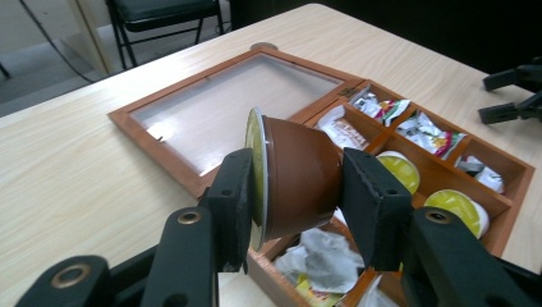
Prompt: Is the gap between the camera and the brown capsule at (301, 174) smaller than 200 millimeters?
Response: yes

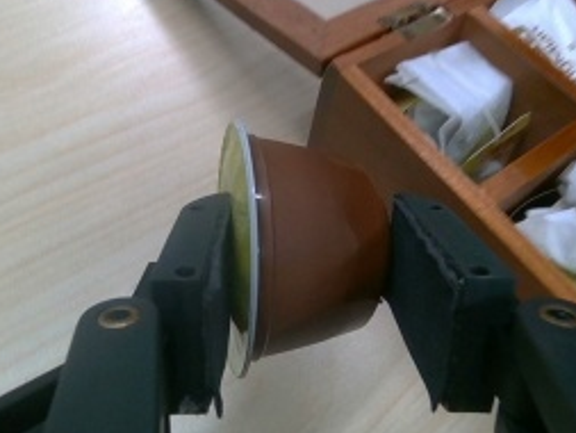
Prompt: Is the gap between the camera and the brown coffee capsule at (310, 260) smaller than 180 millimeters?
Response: yes

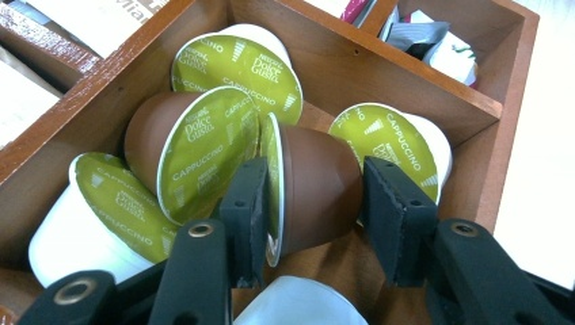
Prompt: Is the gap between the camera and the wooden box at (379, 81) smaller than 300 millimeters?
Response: yes

